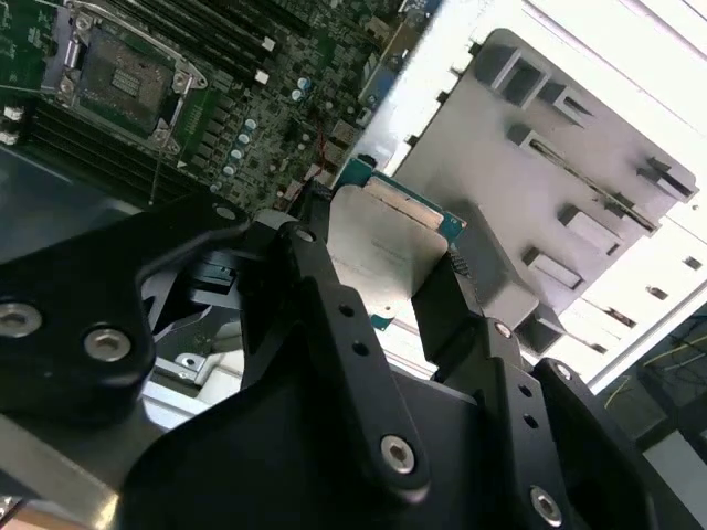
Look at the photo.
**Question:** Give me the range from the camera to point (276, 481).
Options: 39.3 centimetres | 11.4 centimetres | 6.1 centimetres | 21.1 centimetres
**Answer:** 6.1 centimetres

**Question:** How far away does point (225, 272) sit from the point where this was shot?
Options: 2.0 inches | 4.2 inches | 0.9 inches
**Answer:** 4.2 inches

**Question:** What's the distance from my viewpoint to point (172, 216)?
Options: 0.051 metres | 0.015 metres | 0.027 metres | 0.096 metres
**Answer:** 0.096 metres

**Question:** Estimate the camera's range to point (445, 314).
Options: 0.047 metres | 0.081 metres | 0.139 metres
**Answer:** 0.139 metres

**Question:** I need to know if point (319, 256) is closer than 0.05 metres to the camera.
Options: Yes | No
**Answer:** No

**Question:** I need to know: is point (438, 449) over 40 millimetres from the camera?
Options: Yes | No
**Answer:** Yes

